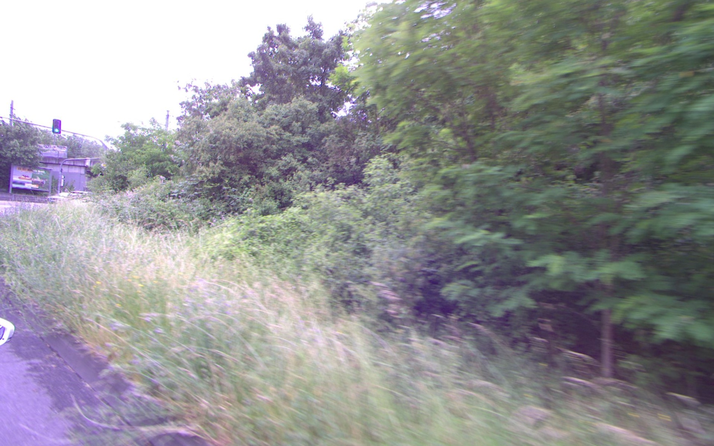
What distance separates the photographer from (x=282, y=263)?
6.58 metres

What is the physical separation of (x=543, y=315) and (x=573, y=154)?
5.98ft

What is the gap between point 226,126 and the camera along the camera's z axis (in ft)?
39.6

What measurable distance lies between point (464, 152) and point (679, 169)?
2.79 m

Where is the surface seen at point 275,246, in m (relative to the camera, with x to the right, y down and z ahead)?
(-1.58, 0.24, 6.94)

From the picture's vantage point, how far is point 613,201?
357cm

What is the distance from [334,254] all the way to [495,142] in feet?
11.2

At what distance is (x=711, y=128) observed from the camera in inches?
78.5

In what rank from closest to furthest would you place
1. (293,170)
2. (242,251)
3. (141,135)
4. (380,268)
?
(380,268) → (242,251) → (293,170) → (141,135)

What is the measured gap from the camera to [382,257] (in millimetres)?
4625

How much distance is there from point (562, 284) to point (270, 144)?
40.3 ft

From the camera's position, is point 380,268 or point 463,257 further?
point 463,257

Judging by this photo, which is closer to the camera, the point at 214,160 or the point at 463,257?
the point at 463,257

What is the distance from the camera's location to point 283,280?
18.0ft

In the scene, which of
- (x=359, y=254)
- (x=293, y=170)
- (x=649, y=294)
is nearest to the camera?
(x=649, y=294)

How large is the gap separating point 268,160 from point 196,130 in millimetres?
3142

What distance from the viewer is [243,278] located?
5271 millimetres

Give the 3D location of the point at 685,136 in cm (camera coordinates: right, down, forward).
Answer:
(198, -56, 222)

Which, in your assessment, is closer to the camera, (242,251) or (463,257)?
(463,257)

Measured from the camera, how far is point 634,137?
2.49 metres

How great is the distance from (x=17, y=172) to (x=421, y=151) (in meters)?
58.4

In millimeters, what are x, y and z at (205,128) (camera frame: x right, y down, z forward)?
(-5905, -3881, 14114)

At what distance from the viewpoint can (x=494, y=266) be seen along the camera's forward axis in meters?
4.24
